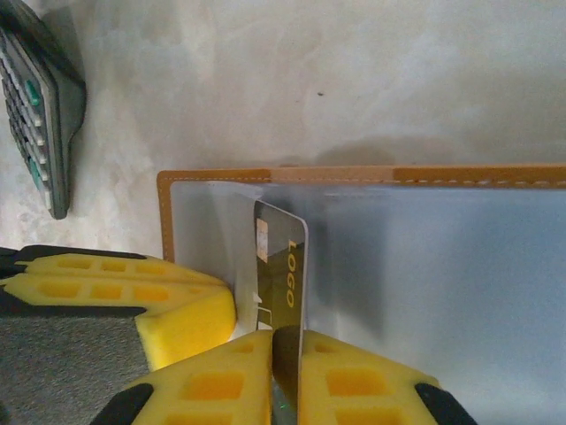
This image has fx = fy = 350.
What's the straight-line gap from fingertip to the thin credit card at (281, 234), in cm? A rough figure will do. 3
